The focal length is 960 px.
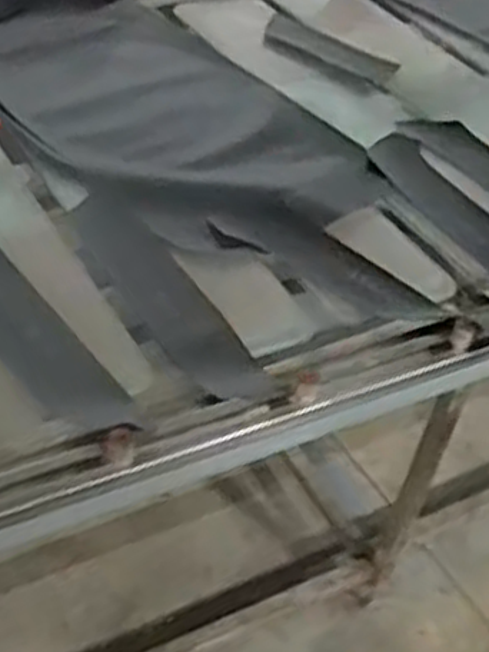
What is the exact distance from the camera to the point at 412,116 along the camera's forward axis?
164.3 cm

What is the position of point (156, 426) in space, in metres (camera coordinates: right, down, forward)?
(-0.091, 0.103, 0.987)

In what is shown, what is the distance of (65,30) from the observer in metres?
1.608

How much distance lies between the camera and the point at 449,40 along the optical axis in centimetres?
195.8

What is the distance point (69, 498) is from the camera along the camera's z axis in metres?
0.925

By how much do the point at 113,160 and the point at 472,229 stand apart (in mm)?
527

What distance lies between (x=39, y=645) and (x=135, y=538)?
24.8cm

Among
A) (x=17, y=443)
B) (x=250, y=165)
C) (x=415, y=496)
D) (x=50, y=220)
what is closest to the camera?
(x=17, y=443)

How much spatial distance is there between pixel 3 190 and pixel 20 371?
33.7 centimetres

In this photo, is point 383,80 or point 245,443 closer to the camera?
point 245,443

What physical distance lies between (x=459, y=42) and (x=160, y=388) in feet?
3.967

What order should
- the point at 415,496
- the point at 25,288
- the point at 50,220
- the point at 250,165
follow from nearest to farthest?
the point at 25,288 → the point at 50,220 → the point at 250,165 → the point at 415,496

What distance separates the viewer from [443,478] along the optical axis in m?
2.081

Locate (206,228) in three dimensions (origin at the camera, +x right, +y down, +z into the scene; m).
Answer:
(-0.052, -0.132, 1.291)

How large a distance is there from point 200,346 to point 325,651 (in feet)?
2.633

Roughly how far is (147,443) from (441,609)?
3.225 feet

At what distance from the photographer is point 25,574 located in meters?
1.698

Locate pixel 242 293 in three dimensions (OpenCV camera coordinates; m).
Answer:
(-0.004, -0.041, 1.220)

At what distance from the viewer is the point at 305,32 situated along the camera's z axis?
176.4 centimetres

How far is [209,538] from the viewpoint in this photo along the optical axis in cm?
178.5

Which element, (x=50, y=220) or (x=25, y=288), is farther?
(x=50, y=220)

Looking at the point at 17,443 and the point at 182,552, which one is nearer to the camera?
the point at 17,443

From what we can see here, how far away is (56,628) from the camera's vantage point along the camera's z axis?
5.479 feet
